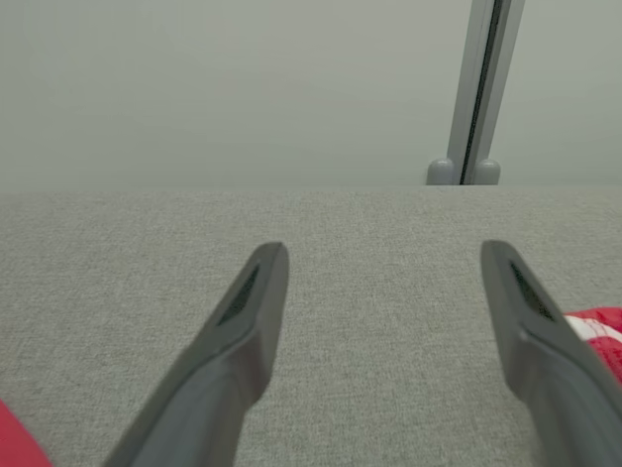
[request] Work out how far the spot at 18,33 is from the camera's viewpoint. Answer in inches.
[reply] 24.4 inches
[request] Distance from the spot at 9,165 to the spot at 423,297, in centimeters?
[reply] 66.0 centimeters
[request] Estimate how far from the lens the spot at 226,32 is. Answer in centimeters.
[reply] 61.5 centimeters
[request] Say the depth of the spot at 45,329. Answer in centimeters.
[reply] 25.9 centimeters
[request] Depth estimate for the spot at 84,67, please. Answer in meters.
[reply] 0.641 meters
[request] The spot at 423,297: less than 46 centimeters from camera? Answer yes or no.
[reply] yes
